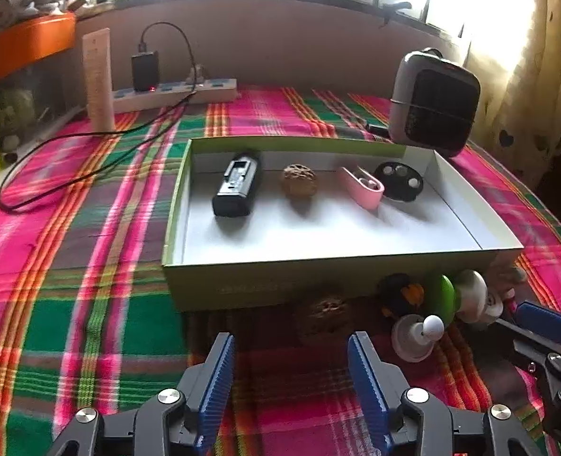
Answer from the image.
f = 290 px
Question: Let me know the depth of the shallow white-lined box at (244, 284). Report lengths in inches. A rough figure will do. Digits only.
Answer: 5

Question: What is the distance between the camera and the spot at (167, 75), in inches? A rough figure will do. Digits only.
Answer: 20

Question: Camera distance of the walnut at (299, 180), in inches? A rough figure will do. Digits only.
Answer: 9

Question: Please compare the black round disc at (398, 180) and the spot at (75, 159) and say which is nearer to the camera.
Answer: black round disc at (398, 180)

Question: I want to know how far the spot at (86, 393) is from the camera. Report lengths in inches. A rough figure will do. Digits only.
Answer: 4

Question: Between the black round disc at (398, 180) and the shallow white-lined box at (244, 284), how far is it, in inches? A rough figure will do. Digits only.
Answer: 7

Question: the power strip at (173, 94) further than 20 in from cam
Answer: No.

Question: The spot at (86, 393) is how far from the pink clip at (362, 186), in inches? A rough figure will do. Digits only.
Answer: 9

